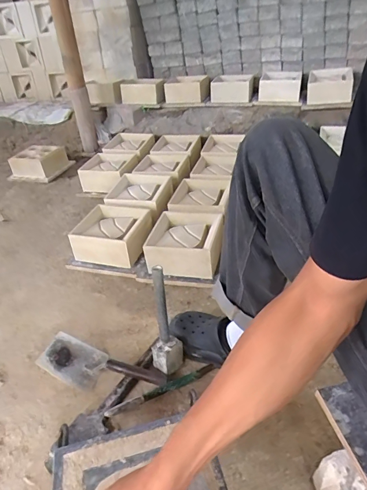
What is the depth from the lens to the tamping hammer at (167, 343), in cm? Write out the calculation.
Opposite edges: (160, 266), (169, 376)
Physical span across the line of sight ≈ 22.9 cm
Span in pixels = √((169 - 160)² + (376 - 266)²) = 110 px
Focal length ≈ 360 px
Distance = focal length × physical span / span in pixels = 360 × 22.9 / 110 = 74.9 cm
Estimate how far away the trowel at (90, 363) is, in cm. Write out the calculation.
Opposite edges: (51, 341), (163, 385)
Physical span across the line of sight ≈ 26.6 cm
Span in pixels = √((163 - 51)² + (385 - 341)²) = 120 px
Distance = focal length × physical span / span in pixels = 360 × 26.6 / 120 = 79.8 cm
